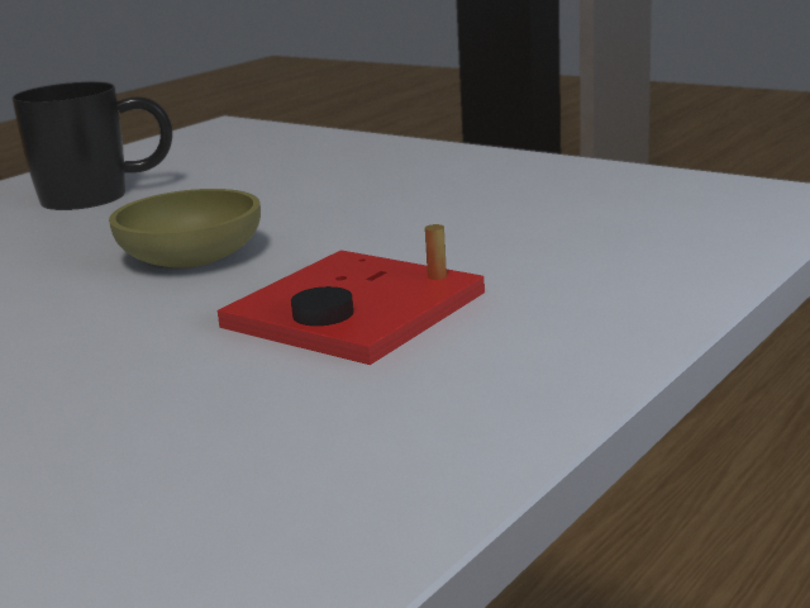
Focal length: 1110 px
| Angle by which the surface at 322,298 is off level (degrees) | 0 |
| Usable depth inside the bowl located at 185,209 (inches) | 1.1 |
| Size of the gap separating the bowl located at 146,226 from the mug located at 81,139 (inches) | 4.6 |
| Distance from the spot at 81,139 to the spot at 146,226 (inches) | 5.3 |
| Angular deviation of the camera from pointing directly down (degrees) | 68 |
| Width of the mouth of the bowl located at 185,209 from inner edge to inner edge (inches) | 3.6 |
